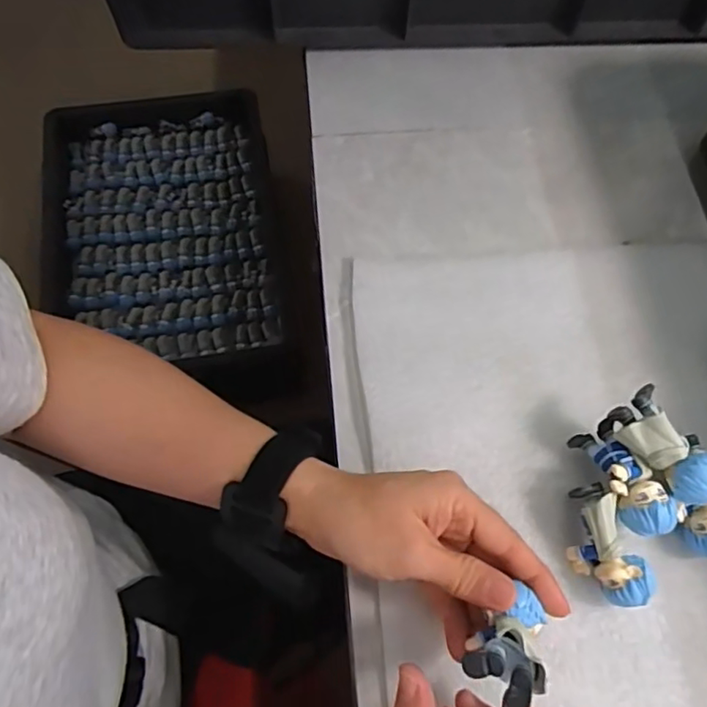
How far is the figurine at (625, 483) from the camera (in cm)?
31.7
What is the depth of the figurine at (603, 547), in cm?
31.2
